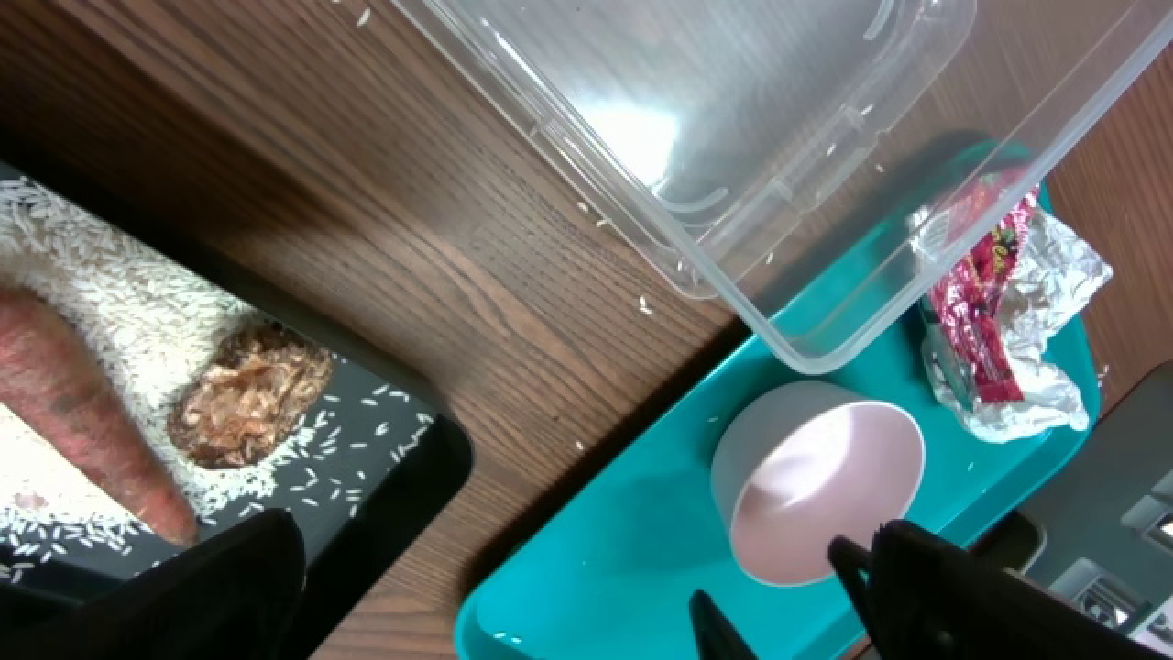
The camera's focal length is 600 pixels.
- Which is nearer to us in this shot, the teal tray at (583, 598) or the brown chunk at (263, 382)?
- The brown chunk.
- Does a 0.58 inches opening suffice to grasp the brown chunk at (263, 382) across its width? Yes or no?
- No.
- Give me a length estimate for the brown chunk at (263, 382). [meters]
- 0.062 meters.
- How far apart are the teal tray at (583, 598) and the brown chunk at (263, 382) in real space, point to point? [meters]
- 0.229 meters.
